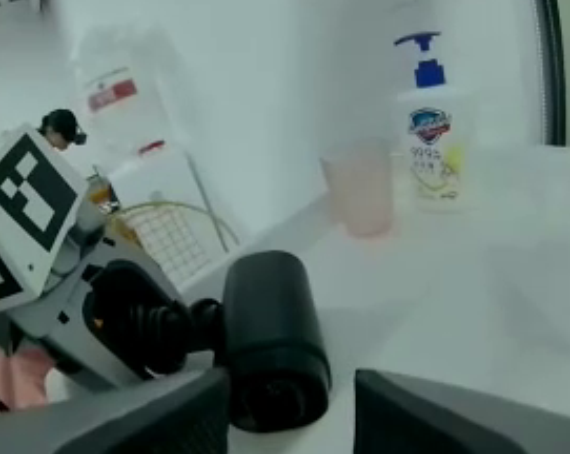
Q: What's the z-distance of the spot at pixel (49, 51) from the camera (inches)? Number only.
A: 108.2
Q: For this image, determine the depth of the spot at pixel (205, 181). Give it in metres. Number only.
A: 1.126
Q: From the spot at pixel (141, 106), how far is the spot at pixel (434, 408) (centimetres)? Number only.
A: 121.0
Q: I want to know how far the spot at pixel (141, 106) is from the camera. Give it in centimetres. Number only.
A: 103.8
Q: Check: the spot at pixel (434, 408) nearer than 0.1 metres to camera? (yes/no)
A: Yes.
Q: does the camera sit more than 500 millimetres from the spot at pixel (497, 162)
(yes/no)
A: No.
